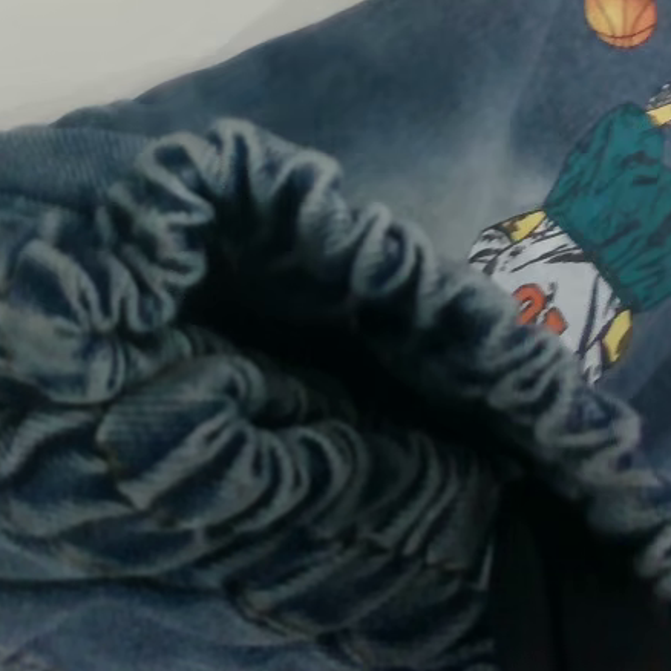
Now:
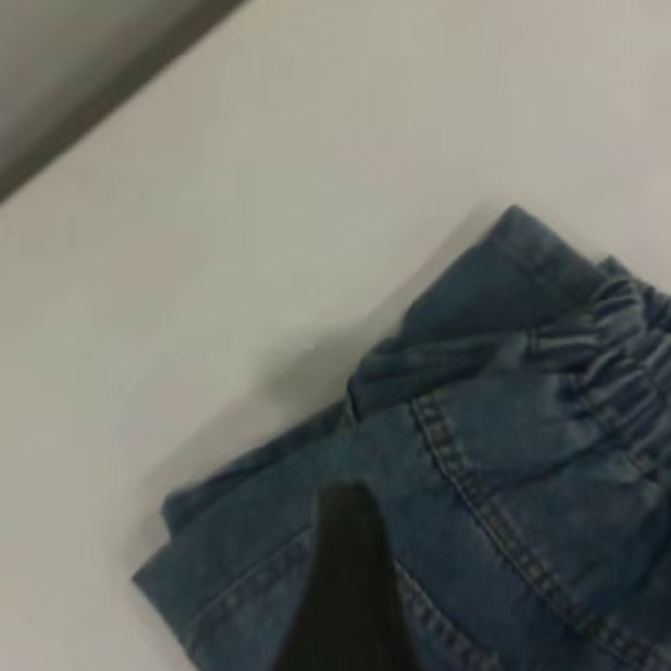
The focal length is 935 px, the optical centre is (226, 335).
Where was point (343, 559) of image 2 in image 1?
on the gripper
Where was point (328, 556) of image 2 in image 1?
on the gripper
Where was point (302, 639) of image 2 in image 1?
on the gripper
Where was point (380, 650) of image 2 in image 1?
on the gripper
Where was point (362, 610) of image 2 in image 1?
on the gripper
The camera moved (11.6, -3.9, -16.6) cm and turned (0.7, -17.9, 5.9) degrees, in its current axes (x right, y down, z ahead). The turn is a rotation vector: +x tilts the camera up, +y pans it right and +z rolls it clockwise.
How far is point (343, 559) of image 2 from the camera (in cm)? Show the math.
Match in image 1: it moves with the camera, so can't triangulate
Depth ≈ 10.3 cm
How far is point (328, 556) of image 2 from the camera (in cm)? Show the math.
Match in image 1: it moves with the camera, so can't triangulate
Depth ≈ 10.4 cm
